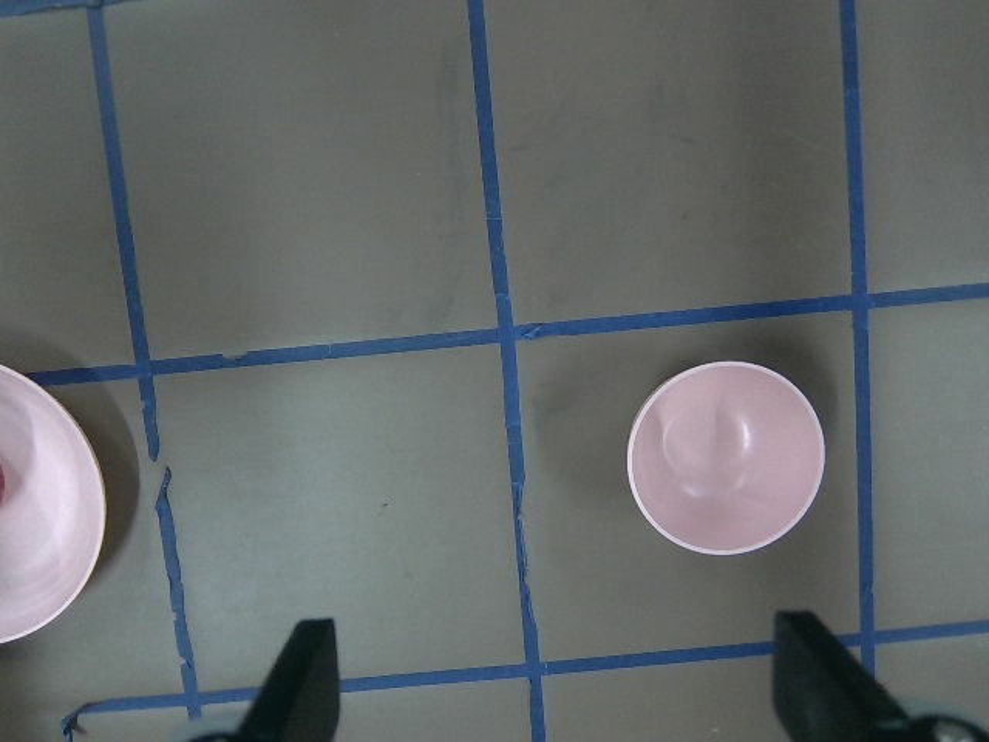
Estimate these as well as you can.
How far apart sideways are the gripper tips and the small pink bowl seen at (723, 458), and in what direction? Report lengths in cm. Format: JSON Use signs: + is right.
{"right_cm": 13.9}
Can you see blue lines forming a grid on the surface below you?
Yes, blue lines cross the surface in a grid.
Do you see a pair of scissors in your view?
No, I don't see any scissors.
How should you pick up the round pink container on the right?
I should grip it gently by its rim and keep it level as I lift it.
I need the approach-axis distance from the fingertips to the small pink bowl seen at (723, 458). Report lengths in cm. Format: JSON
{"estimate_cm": 32.7}
